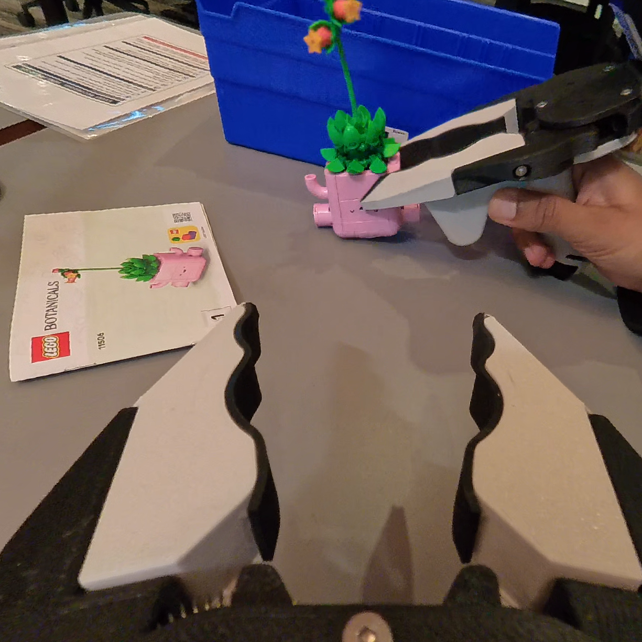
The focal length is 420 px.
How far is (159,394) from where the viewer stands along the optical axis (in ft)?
0.323

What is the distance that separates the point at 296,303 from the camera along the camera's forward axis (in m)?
0.258

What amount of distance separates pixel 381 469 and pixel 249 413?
108 millimetres

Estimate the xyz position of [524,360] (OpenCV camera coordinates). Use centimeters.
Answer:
(5.2, 1.0, 10.0)

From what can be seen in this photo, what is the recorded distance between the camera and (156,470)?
0.258 feet

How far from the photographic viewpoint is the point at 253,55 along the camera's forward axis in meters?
0.328

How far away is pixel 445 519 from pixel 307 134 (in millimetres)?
307

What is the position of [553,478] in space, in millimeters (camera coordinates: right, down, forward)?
(42, 28, 68)

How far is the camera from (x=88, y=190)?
32.1 cm

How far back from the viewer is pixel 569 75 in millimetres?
241

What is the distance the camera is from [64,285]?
24.9cm

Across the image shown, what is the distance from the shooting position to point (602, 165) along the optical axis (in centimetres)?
23.1

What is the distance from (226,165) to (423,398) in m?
0.256
